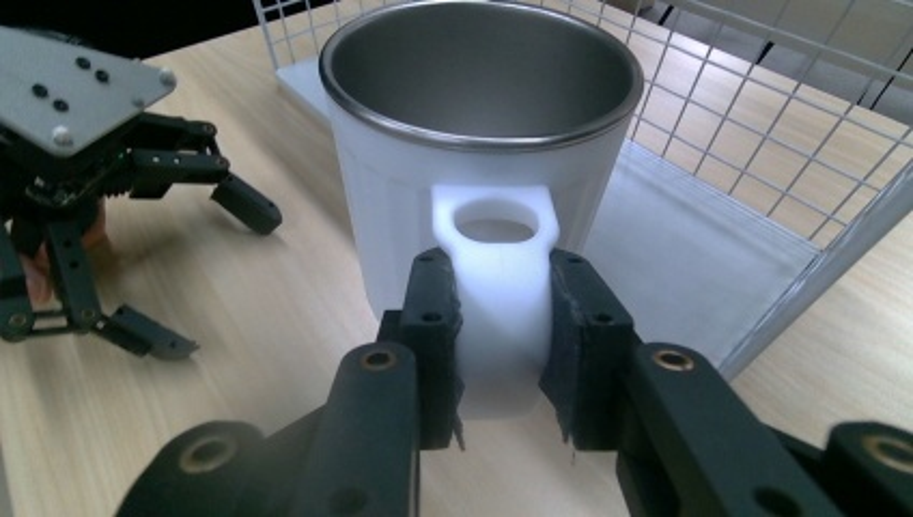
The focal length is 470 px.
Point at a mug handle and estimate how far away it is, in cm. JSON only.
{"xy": [496, 283], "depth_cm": 8.9}
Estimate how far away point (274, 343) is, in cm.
24.9
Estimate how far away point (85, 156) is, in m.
0.18
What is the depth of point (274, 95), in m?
0.41
